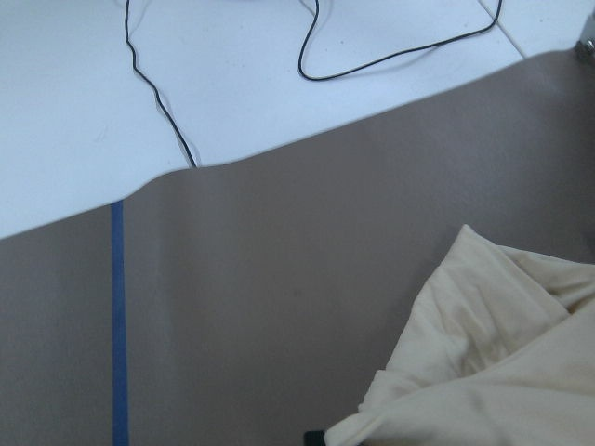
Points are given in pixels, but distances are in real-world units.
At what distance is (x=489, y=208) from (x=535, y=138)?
6.4 centimetres

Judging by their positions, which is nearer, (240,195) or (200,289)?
(200,289)

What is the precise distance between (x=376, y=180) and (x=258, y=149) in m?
0.209

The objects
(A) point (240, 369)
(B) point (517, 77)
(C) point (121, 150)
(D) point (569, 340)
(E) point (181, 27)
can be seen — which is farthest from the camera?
(E) point (181, 27)

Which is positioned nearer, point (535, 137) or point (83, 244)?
point (535, 137)

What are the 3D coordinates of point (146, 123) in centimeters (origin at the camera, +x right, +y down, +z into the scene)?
(-18.7, -12.7, 53.5)

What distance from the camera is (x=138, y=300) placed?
11.52 inches

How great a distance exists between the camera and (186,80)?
0.558 metres

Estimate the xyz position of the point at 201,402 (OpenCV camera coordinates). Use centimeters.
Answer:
(-5.6, 10.3, 25.1)

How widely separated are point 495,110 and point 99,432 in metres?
0.334

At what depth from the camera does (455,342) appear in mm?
224

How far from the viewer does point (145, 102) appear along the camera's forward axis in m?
0.553

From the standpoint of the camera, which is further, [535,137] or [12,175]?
[12,175]

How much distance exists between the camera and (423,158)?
0.301 m

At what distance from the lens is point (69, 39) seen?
0.661 meters

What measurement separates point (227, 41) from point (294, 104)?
16.2 cm

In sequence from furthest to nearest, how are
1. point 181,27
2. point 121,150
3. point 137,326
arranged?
point 181,27 → point 121,150 → point 137,326

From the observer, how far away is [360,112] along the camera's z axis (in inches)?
18.60

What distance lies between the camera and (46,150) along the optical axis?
54.8cm

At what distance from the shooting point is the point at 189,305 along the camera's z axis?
28.3cm

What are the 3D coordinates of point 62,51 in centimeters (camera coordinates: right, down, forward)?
(-35.4, -26.2, 64.8)

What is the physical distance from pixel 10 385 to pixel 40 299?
0.059 metres

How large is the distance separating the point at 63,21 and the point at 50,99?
182 millimetres
